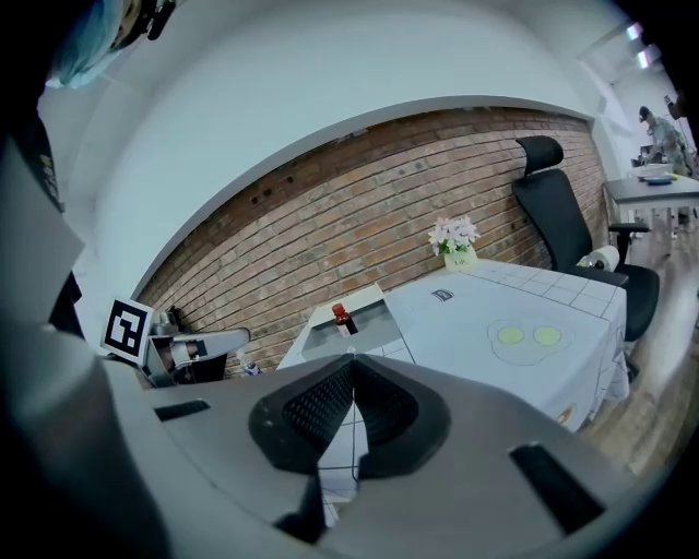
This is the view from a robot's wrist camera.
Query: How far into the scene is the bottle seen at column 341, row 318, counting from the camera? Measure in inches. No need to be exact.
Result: 17 inches.
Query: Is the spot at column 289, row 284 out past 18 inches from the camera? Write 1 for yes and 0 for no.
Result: 1
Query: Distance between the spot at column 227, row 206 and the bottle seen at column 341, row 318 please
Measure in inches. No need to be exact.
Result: 32 inches.
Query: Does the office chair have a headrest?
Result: Yes, a black one.
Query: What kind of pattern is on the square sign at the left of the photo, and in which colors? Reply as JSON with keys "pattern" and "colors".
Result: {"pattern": "blocky fiducial marker", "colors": ["black", "white"]}
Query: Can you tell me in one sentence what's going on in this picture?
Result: A fisheye view from a gripper looks out over a room with a covered table, potted flowers, a small bottle in a tray, an office chair and a brick-patterned wall.
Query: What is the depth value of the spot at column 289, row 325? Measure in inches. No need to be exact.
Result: 30 inches.
